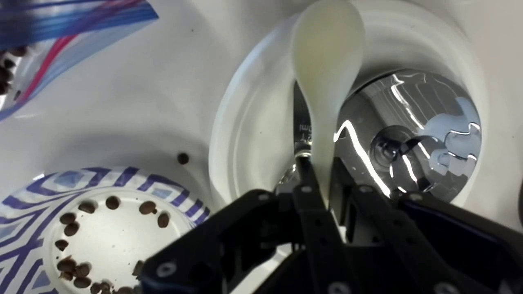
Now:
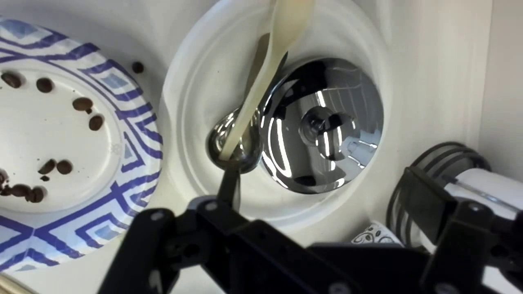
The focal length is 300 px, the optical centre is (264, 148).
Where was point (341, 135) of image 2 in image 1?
[425, 150]
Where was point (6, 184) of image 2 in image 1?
[113, 290]
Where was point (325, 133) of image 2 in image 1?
[403, 156]
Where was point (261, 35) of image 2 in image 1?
[293, 80]
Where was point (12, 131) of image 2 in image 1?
[102, 247]
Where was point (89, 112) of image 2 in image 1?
[155, 212]
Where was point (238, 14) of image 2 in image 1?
[261, 72]
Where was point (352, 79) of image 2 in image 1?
[420, 83]
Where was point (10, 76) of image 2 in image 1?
[85, 206]
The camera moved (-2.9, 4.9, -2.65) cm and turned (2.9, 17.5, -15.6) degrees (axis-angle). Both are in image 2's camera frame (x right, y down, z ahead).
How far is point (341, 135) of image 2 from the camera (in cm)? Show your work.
Match in image 1: (425, 150)
Lens distortion: small
With the camera's turn undone = (425, 150) rotated by (-2.9, -17.5, 15.6) degrees = (315, 192)
Parallax in y = 192 - 135 = 57 px
Pixels from centre = 192 - 148 = 44 px
Depth = (focal length * move down - pixels from centre * move ahead) / parallax = (300 * 4.9 - 44 * (-2.65)) / 57 = (1470 - (-116.6)) / 57 = 1586.6 / 57 = 27.8 cm
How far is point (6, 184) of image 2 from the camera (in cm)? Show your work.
Match in image 1: (113, 290)
Lens distortion: small
With the camera's turn undone = (113, 290) rotated by (-2.9, -17.5, 15.6) degrees = (-84, 276)
Parallax in y = 276 - 184 = 92 px
Pixels from centre = 276 - 148 = 128 px
Depth = (focal length * move down - pixels from centre * move ahead) / parallax = (300 * 4.9 - 128 * (-2.65)) / 92 = (1470 - (-339.2)) / 92 = 1809.2 / 92 = 19.7 cm
